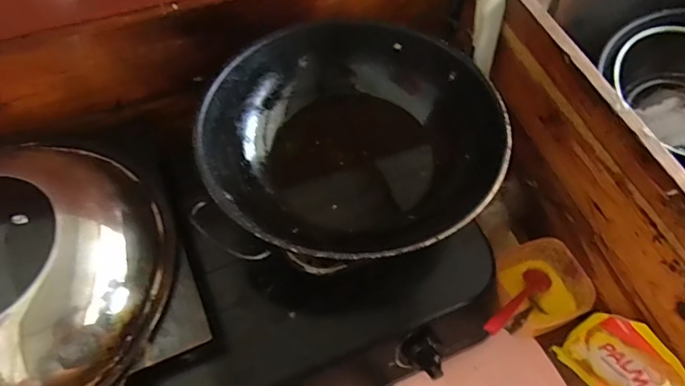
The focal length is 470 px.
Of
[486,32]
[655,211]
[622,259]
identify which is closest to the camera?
[655,211]

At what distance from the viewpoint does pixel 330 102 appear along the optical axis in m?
0.60

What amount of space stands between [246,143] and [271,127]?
0.03m

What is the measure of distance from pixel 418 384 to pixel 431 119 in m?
0.31

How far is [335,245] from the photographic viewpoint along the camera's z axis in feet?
1.60

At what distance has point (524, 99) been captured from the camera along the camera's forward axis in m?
0.58

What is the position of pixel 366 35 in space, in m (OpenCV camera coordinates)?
(0.029, -0.194, 0.584)

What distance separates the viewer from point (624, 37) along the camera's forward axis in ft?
2.05

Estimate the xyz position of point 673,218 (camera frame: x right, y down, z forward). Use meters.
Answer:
(0.291, 0.023, 0.418)

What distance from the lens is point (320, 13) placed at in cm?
59.0

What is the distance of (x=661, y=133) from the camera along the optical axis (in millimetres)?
641

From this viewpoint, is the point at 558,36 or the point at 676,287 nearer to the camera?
the point at 676,287

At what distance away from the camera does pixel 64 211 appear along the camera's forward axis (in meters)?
0.48

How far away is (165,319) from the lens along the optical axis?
44.9cm

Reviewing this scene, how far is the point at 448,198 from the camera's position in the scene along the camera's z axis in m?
0.52

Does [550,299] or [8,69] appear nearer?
[8,69]

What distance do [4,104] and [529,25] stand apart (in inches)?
23.59

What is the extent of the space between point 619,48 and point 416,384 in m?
0.51

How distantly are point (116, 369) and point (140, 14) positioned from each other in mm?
363

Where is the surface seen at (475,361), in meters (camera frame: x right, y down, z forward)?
(0.160, 0.203, 0.571)

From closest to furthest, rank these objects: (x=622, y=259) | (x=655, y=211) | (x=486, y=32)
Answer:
(x=655, y=211), (x=622, y=259), (x=486, y=32)

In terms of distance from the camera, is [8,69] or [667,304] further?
[8,69]

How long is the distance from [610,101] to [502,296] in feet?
0.80
